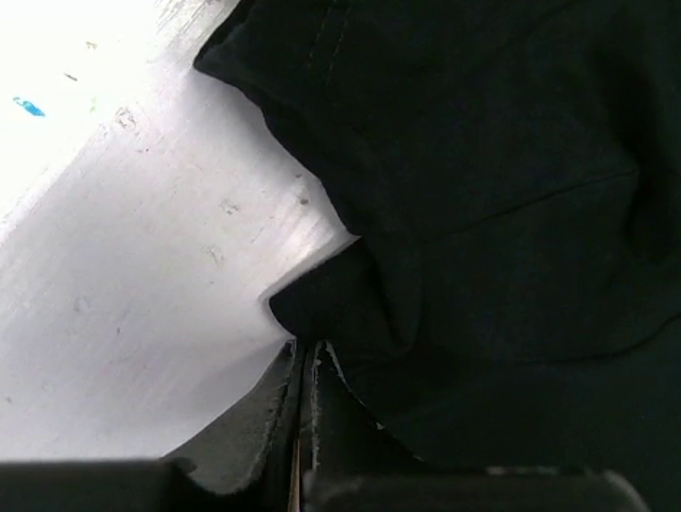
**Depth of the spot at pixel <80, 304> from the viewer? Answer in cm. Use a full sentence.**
In camera coordinates, the spot at pixel <80, 304> has a depth of 13.3 cm.

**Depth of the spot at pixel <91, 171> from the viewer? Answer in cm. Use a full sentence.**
In camera coordinates, the spot at pixel <91, 171> has a depth of 12.6 cm.

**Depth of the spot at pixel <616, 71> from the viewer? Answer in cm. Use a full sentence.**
In camera coordinates, the spot at pixel <616, 71> has a depth of 14.7 cm.

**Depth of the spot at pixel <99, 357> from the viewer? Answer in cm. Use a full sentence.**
In camera coordinates, the spot at pixel <99, 357> has a depth of 13.8 cm.

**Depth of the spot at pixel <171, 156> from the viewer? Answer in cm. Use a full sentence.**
In camera coordinates, the spot at pixel <171, 156> has a depth of 13.0 cm.

